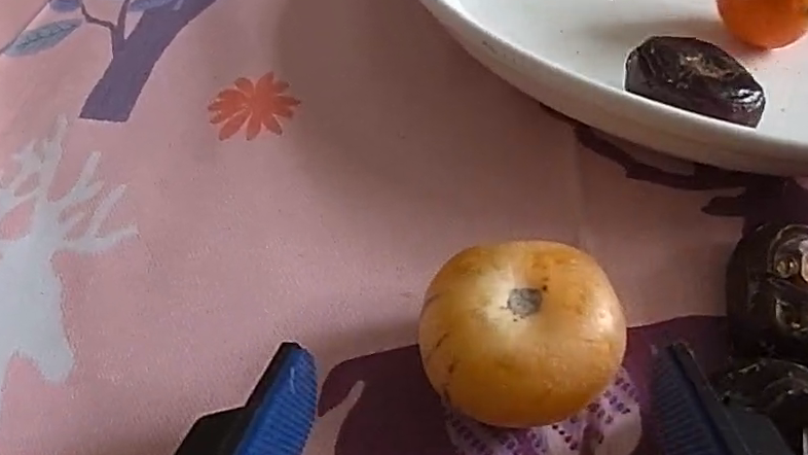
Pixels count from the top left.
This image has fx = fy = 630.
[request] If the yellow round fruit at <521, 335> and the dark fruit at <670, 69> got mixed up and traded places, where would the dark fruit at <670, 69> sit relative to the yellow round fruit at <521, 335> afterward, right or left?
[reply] left
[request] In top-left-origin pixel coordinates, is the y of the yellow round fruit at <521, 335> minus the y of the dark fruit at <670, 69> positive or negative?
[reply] positive
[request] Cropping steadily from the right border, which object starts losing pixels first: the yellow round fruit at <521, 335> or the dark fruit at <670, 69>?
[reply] the dark fruit
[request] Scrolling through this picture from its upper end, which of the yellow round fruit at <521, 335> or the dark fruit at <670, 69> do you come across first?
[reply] the dark fruit
